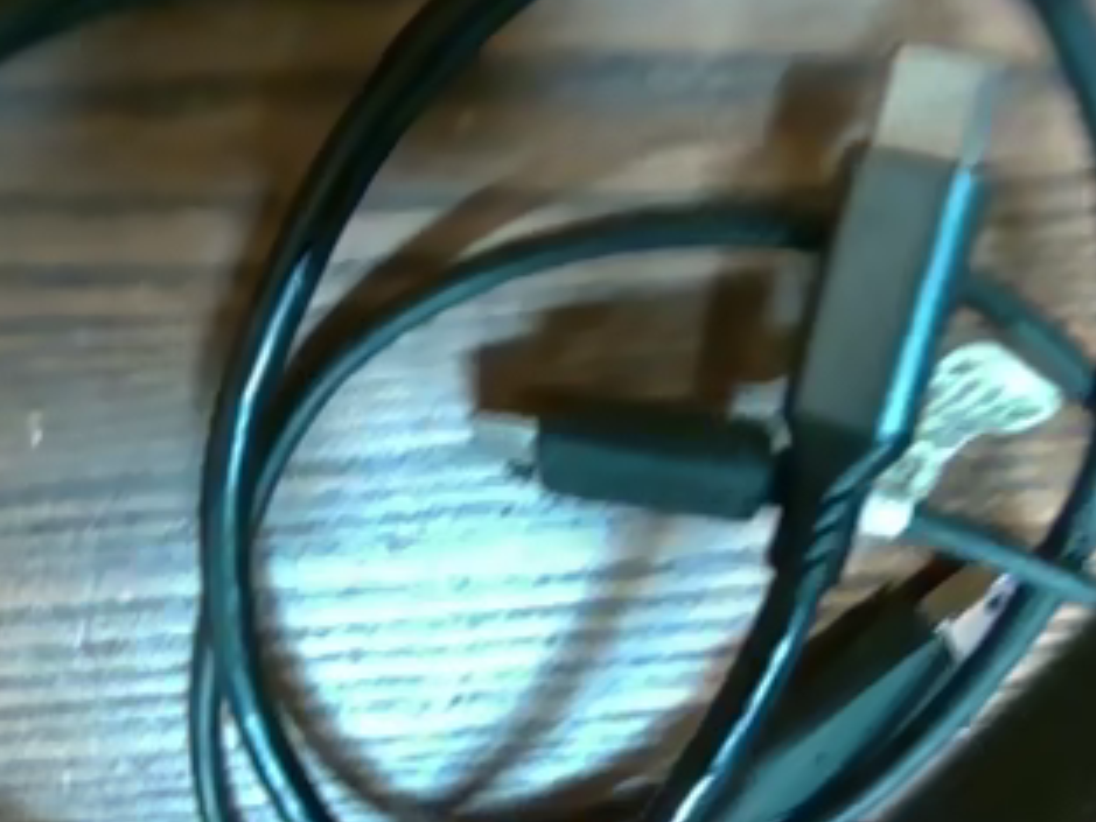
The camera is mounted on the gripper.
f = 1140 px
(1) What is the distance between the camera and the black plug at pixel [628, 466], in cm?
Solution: about 10.2 cm
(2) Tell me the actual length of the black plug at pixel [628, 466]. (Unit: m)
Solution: about 0.027 m
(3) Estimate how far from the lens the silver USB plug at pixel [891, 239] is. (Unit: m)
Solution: about 0.085 m
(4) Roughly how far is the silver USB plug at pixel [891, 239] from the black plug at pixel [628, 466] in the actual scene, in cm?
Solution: about 2.9 cm
